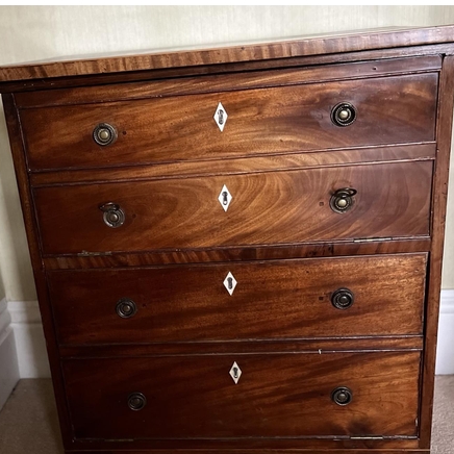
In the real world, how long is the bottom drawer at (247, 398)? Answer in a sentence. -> I make the bottom drawer at (247, 398) about 1.7 ft.
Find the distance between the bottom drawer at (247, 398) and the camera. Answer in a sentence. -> It's about 4.5 ft away.
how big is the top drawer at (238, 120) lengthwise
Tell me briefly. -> Best guess, 1.9 ft.
